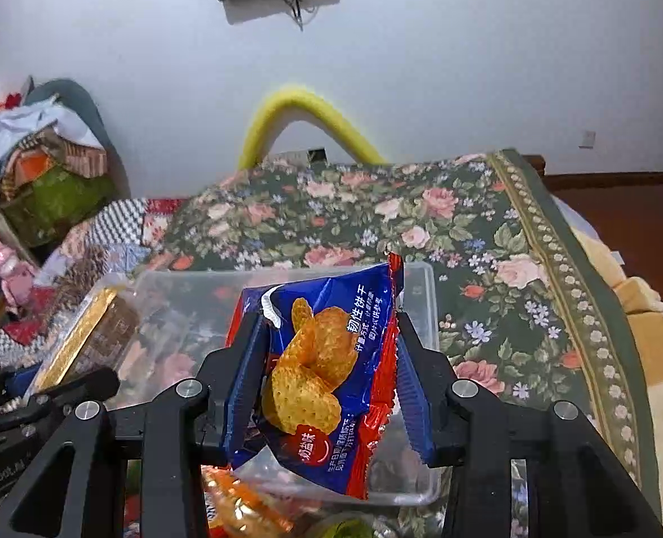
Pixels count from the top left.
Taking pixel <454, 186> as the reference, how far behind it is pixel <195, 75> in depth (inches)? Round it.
27
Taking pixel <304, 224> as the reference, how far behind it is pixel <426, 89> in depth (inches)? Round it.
25
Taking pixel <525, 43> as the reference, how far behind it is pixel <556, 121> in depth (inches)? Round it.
8
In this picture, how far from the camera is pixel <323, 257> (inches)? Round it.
16
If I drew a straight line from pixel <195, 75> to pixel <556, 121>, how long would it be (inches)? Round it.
59
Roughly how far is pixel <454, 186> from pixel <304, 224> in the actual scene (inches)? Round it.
9
